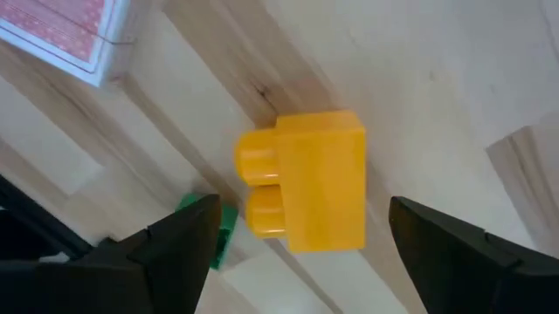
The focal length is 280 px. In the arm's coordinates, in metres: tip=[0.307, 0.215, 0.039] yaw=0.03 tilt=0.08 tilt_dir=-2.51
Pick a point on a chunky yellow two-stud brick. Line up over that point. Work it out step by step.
Chunky yellow two-stud brick: pixel (305, 181)
Where the gripper would land: (306, 183)
Offset right in the image ~ 0.000 m
Offset up in the image ~ 0.001 m
Image right, in the arm's axes = (cos(yaw), sin(yaw)) = (cos(0.03), sin(0.03)) = (1.000, 0.030)
Image up, in the arm's axes = (-sin(yaw), cos(yaw)) = (-0.030, 1.000)
Move = offset right * image right + offset up * image up = 0.000 * (1.000, 0.030) + 0.001 * (-0.030, 1.000) = (0.000, 0.001) m
Target = tip + move = (0.307, 0.215) + (0.000, 0.001) = (0.307, 0.216) m
Distance to move = sqrt(0.000**2 + 0.001**2) = 0.001 m
Lined up already (within 0.02 m)? 0.001 < 0.02, so yes
